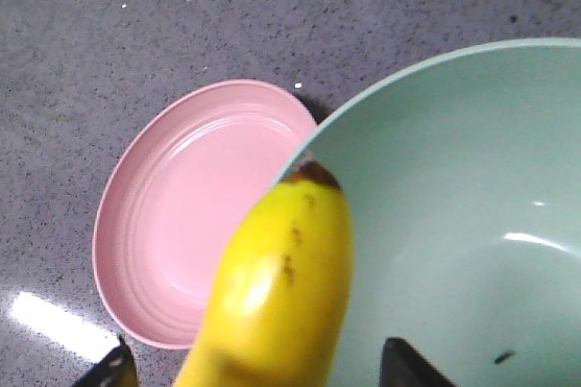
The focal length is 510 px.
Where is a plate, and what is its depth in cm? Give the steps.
Location: (213, 151)
Edge pixels: (117, 320), (253, 80)
Size in pixels = sqrt((253 - 117)^2 + (320 - 80)^2) = 276 px
Actual size: about 19.3 cm
Depth = focal length * actual size / size in pixels = 510 * 19.3 / 276 = 35.7 cm
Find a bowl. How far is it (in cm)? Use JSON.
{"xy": [454, 156], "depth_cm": 24.7}
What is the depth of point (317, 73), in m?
0.371
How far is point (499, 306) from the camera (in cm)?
24.8
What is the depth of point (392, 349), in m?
0.106
